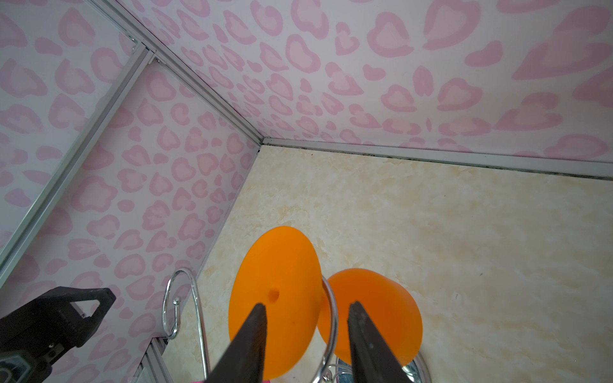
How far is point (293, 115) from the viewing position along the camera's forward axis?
587 mm

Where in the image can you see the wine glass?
[275,281]

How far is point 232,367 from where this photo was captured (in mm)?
61

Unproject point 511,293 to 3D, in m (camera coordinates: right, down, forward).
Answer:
(0.293, 0.133, 0.302)

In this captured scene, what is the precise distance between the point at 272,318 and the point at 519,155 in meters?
0.481

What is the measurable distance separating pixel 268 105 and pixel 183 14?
246 mm

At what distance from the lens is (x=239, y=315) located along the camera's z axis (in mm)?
133

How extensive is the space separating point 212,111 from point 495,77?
2.314 feet

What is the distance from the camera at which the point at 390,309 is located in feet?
0.594

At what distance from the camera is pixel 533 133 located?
32.4cm

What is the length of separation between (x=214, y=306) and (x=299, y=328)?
617 millimetres

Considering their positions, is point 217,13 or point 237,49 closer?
point 217,13

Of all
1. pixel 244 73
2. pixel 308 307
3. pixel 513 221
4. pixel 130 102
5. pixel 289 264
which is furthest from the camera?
pixel 130 102

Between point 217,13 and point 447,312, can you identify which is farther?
point 217,13

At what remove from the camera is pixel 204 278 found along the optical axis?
2.221ft

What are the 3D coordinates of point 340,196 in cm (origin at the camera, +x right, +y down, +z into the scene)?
(8.7, 0.8, 51.9)

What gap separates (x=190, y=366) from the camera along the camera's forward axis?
57.3cm

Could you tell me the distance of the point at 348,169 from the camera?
536 millimetres
